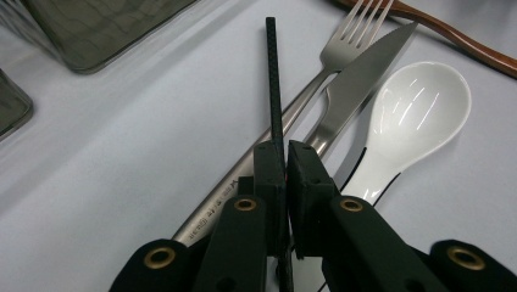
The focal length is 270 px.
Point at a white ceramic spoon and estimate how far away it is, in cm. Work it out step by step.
Position in the image: (421, 111)
Opposite edges: (373, 106), (423, 156)
Apparent size = sqrt((423 - 373)**2 + (156 - 106)**2) = 71 px
True size ~ 3.3 cm
Depth = focal length * true size / apparent size = 270 * 3.3 / 71 = 12.5 cm
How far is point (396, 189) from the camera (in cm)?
12.7
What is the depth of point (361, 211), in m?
0.068
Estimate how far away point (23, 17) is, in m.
0.122
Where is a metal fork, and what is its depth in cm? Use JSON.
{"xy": [350, 39], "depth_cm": 17.4}
